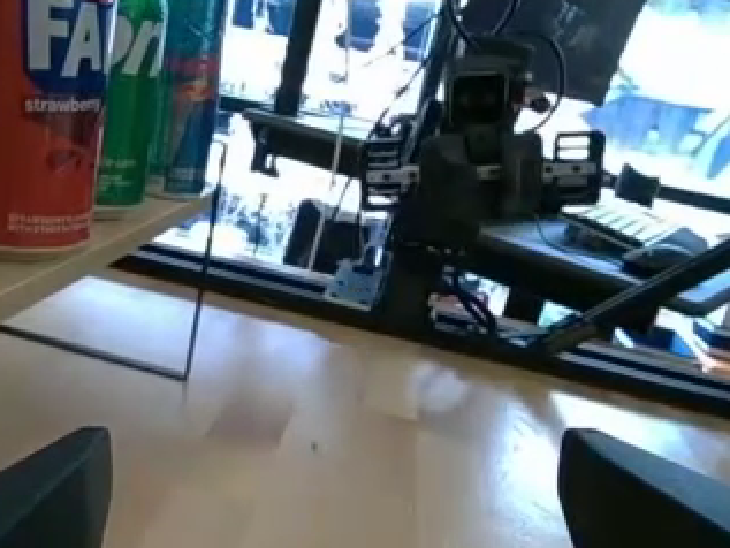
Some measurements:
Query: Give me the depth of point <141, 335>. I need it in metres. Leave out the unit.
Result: 0.612
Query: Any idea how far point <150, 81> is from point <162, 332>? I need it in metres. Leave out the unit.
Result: 0.314
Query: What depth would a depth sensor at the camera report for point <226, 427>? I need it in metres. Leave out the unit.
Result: 0.498
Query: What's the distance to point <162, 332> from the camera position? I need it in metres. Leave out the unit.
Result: 0.628
